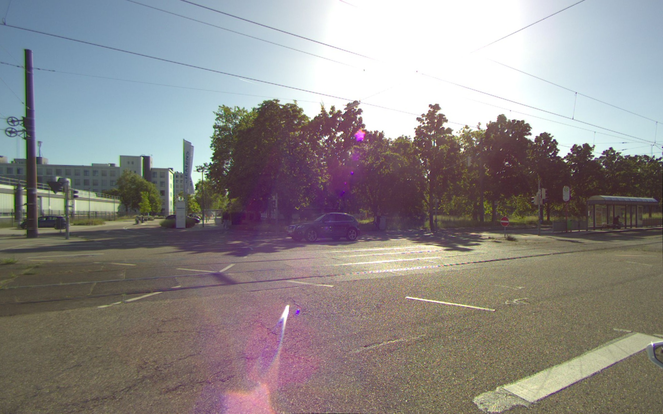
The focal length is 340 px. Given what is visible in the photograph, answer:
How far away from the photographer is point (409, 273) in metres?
8.27

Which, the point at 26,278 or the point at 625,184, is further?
the point at 625,184

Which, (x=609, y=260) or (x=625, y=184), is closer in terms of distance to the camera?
(x=609, y=260)

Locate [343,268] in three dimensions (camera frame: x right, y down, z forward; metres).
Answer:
(0.23, 1.45, 8.69)

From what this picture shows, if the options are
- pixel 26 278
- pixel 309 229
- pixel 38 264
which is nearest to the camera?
pixel 26 278

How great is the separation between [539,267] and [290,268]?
22.2 ft

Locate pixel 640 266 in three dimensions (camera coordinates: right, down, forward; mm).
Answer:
(8552, 1542, 9502)

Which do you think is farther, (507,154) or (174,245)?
(507,154)

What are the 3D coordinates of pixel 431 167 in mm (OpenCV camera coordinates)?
(10454, -4318, 36540)

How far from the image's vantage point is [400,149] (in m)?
42.6

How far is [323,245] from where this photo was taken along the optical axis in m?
14.7

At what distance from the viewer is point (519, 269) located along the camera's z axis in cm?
902

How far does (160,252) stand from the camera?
1138 cm

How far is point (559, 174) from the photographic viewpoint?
48.9 metres

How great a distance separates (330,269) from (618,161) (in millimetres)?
75529

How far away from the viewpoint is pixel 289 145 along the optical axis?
32.1 meters

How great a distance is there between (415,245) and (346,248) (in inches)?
130

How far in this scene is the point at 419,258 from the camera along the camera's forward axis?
35.9 ft

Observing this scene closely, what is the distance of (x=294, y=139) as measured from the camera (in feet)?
110

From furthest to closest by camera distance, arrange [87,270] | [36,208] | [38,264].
[36,208] > [38,264] > [87,270]

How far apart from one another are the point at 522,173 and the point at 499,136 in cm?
560

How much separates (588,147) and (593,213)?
35617mm

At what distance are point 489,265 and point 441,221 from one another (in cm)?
3077
